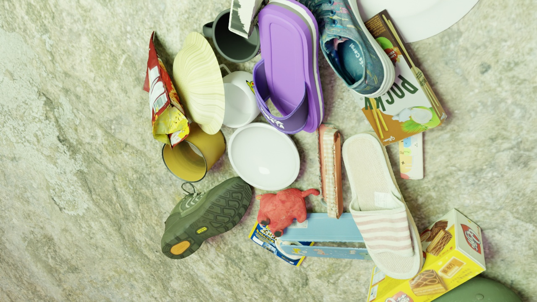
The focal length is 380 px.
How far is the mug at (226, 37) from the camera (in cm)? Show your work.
Endpoints: (202, 33), (259, 33)
Physical size ≈ 9.2 cm
Size in pixels = 259 − 202 = 57 px
Depth = focal length × physical size / size in pixels = 380 × 9.2 / 57 = 61.3 cm
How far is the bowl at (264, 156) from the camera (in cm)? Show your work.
Endpoints: (228, 155), (299, 155)
Physical size ≈ 14.1 cm
Size in pixels = 299 − 228 = 71 px
Depth = focal length × physical size / size in pixels = 380 × 14.1 / 71 = 75.5 cm
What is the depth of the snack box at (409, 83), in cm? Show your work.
Endpoints: (365, 21), (428, 129)
Physical size ≈ 19.3 cm
Size in pixels = √((428 − 365)² + (129 − 21)²) = 125 px
Depth = focal length × physical size / size in pixels = 380 × 19.3 / 125 = 58.7 cm
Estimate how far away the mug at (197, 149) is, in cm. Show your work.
Endpoints: (220, 130), (180, 179)
Physical size ≈ 12.9 cm
Size in pixels = √((220 − 180)² + (179 − 130)²) = 63 px
Depth = focal length × physical size / size in pixels = 380 × 12.9 / 63 = 77.8 cm
